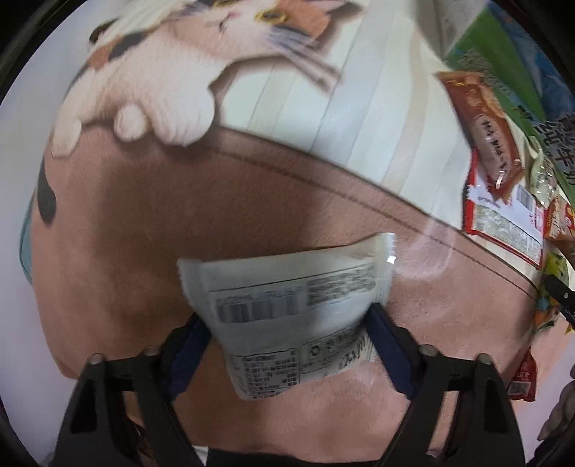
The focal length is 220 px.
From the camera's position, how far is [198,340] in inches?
3.58

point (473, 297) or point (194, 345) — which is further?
point (473, 297)

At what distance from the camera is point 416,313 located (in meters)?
0.124

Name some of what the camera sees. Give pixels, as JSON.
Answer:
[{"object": "box", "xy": [503, 71]}, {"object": "flat packet", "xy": [287, 316]}, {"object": "blanket", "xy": [150, 222]}]

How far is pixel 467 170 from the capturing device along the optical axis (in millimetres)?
107

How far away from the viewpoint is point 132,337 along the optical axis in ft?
0.362

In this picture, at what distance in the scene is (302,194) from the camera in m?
0.108

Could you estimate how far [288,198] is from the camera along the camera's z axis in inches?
4.24

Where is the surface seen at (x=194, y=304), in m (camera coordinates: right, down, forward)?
(-0.043, 0.025, 0.093)

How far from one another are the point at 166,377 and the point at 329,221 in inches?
3.92

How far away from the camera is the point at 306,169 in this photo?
4.20 inches

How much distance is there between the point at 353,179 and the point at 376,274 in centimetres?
5.1

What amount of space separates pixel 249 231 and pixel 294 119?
6.3 cm

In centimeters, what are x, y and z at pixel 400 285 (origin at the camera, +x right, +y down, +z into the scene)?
(6.5, 2.1, 11.9)

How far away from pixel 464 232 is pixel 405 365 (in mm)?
104

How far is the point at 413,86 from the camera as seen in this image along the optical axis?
10.1 centimetres
